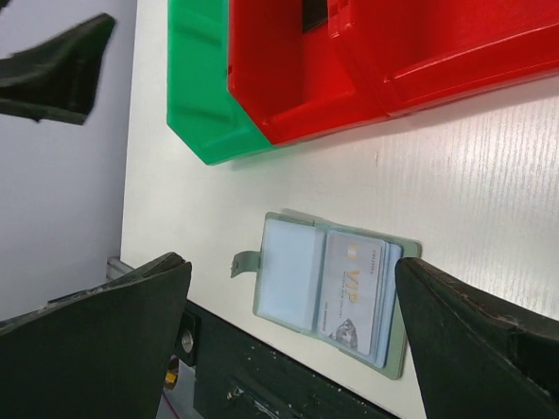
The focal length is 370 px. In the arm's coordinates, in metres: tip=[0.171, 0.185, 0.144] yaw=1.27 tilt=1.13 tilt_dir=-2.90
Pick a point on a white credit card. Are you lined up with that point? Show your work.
White credit card: at (353, 256)
Where the gripper would land if it went straight down: (450, 247)
Offset right in the picture ≈ -0.076 m
Offset up in the picture ≈ -0.010 m
Picture right, in the arm's axes = (cos(yaw), sin(yaw)) = (cos(1.27), sin(1.27)) = (0.296, 0.955)
Picture up, in the arm's axes = (-sin(yaw), cos(yaw)) = (-0.955, 0.296)
Move = offset right × picture right + offset up × picture up = -0.076 × (0.296, 0.955) + (-0.010) × (-0.955, 0.296) = (-0.013, -0.076) m
Goal = tip + move = (0.171, 0.185) + (-0.013, -0.076) = (0.158, 0.109) m
Distance to move = √((-0.013)² + (-0.076)²) = 0.077 m
Lined up (within 0.02 m)? 0.077 ≥ 0.02, so no
